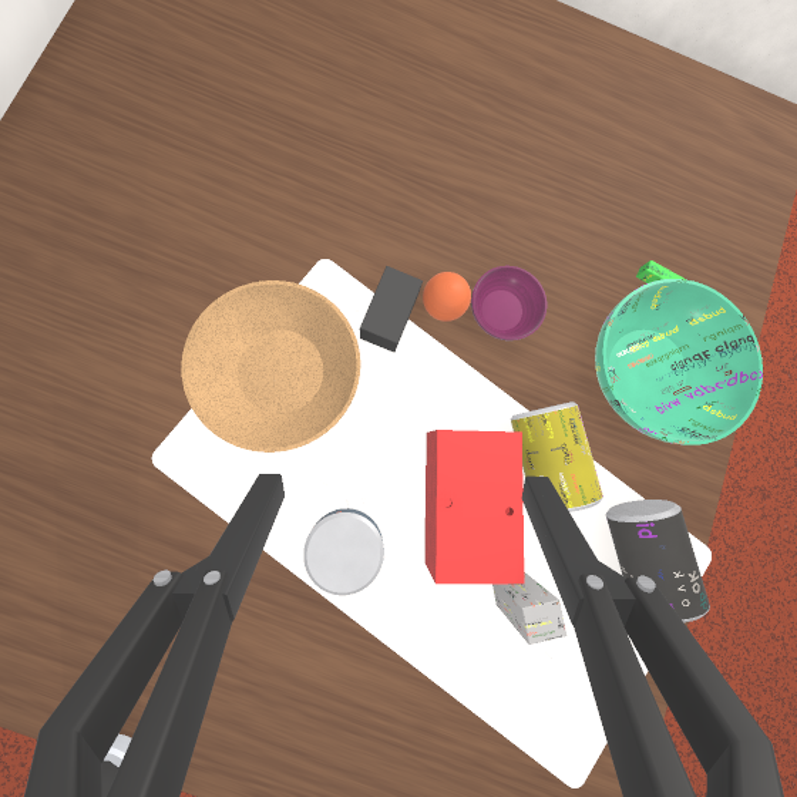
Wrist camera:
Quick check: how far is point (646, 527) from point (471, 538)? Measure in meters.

0.19 metres.

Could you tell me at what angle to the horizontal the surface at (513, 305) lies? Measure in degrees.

2 deg.

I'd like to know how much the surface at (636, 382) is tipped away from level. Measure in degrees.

0 deg.

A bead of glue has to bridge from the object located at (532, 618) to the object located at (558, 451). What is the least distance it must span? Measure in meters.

0.07 metres.

